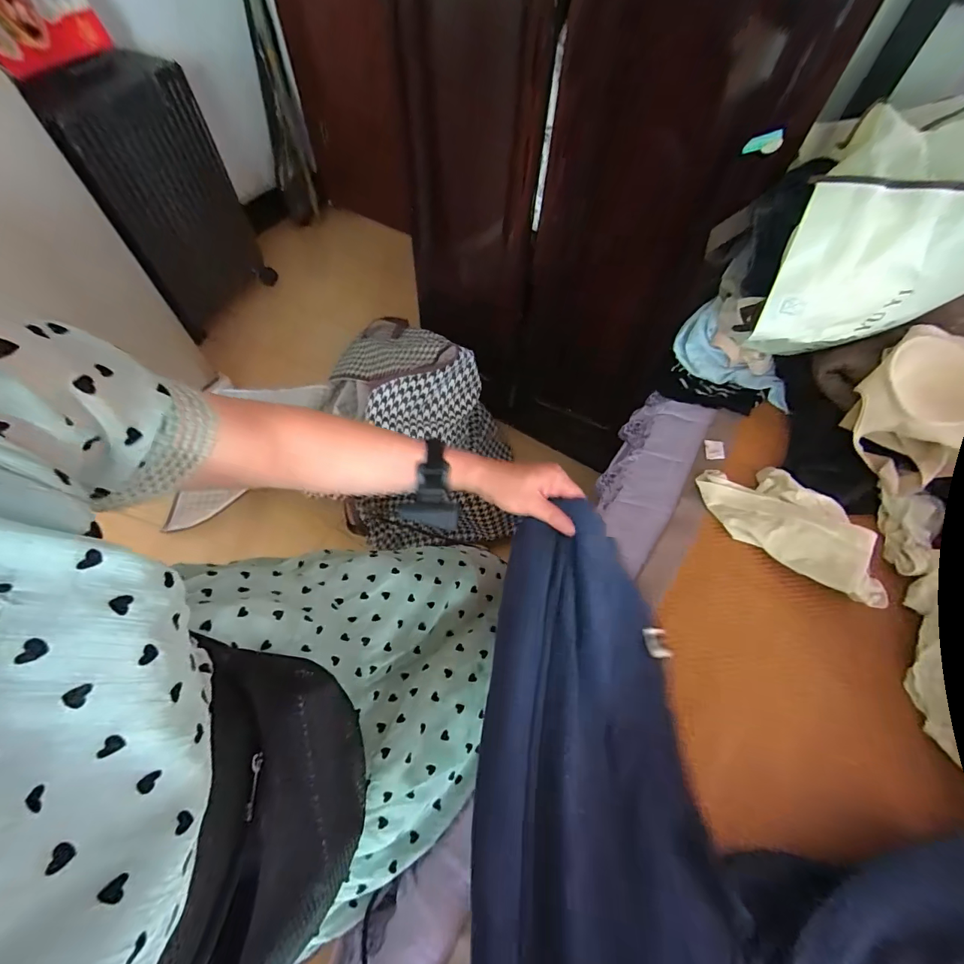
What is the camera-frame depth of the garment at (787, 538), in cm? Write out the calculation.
Opposite edges: (696, 484), (885, 588)
True span parallel to the image plane: about 29.9 cm
Apparent span = sqrt((885 - 696)^2 + (588 - 484)^2) = 216 px
Focal length: about 430 px
Depth = focal length * true span / apparent span = 430 * 29.9 / 216 = 59.5 cm
